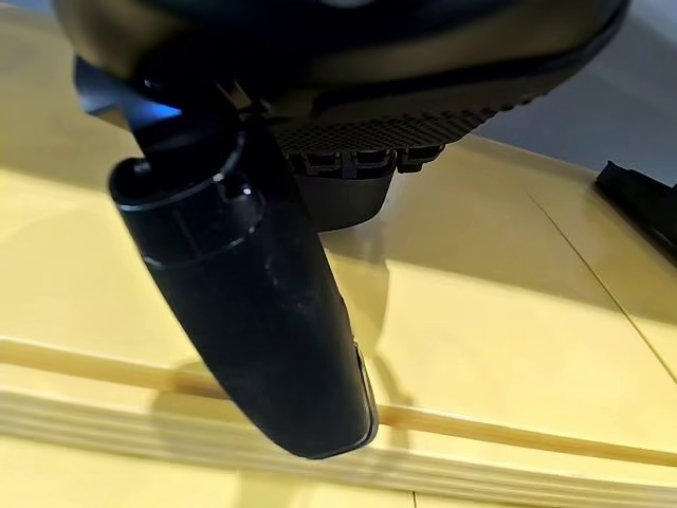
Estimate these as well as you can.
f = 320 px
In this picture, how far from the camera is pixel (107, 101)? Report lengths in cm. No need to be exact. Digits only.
5

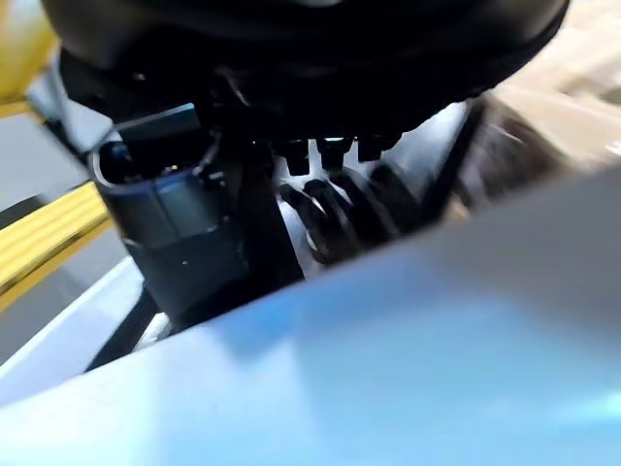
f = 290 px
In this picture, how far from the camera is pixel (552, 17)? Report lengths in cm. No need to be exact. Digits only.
5

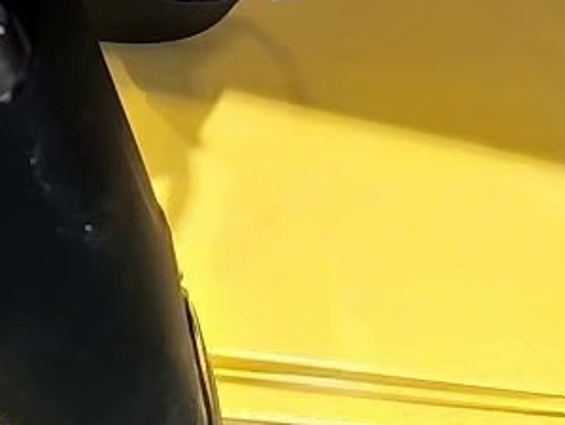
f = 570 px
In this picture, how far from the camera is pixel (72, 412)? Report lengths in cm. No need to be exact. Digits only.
7

